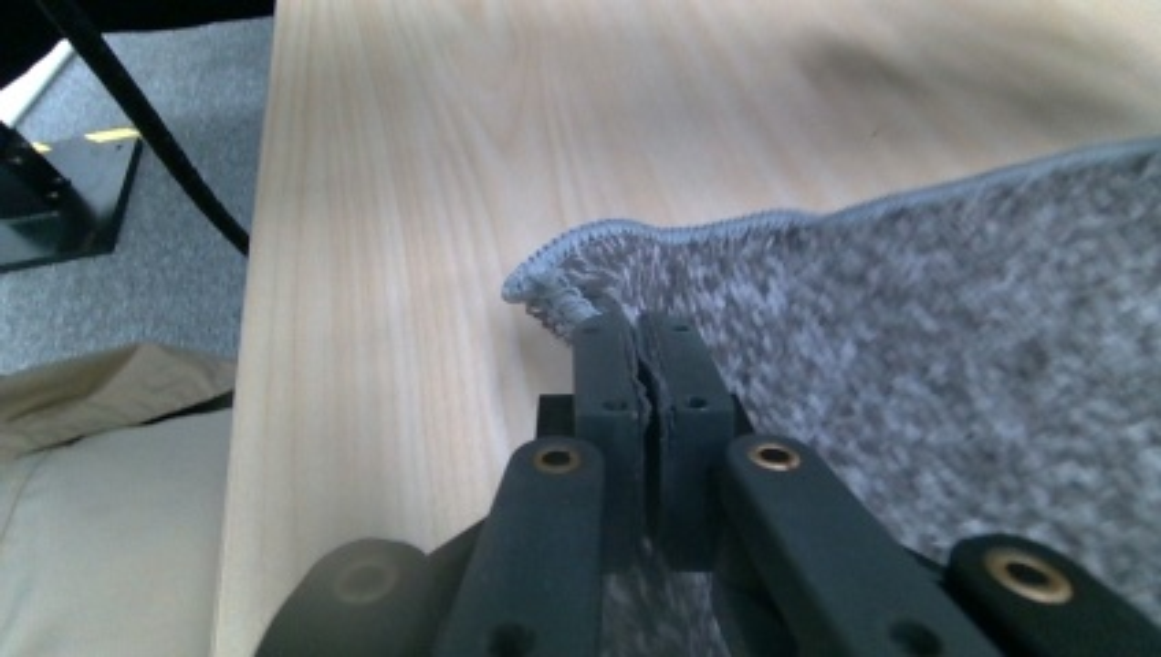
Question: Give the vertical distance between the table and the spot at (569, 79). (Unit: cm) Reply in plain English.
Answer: It's 0.0 centimetres up.

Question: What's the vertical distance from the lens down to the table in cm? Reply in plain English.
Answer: The camera is at 11.6 centimetres.

